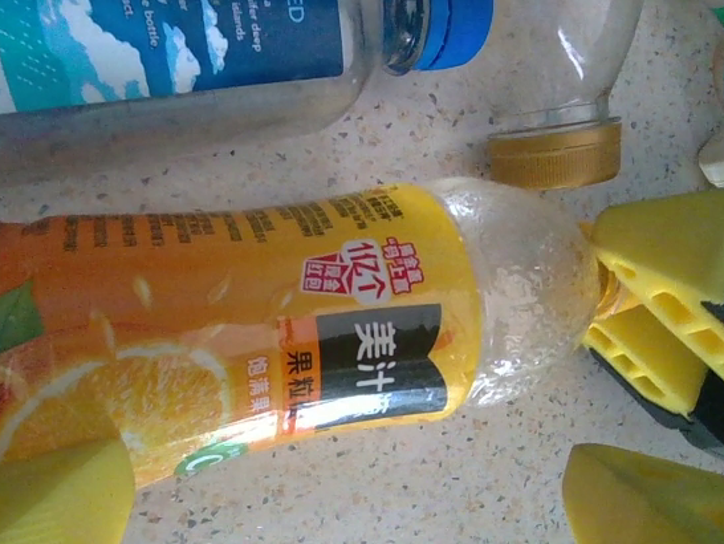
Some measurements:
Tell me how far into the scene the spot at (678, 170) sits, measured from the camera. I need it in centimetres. 23.5
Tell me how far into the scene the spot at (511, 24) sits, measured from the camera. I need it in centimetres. 18.9
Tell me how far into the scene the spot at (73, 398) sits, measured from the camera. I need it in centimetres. 8.1
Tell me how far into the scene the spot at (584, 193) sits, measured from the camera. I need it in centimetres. 21.1
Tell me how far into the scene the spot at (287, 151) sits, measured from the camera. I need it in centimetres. 15.8
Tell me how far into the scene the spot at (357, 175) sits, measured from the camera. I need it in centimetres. 16.8
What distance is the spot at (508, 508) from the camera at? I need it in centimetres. 20.1
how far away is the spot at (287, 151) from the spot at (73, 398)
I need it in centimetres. 9.9
